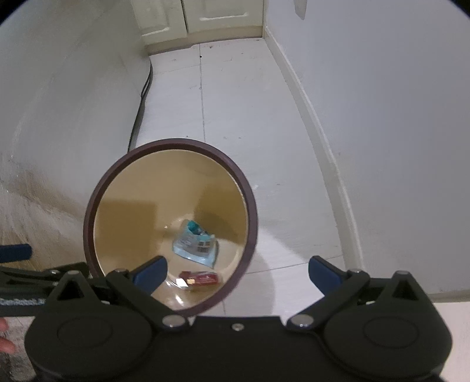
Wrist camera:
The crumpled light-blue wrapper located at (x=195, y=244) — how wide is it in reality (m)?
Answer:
0.098 metres.
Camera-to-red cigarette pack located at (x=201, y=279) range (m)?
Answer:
0.427 metres.
